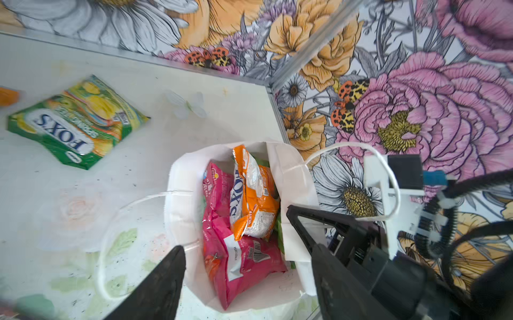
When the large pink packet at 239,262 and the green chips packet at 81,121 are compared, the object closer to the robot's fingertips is the large pink packet.
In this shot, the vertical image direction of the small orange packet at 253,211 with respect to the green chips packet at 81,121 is down.
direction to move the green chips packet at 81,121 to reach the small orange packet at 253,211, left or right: right
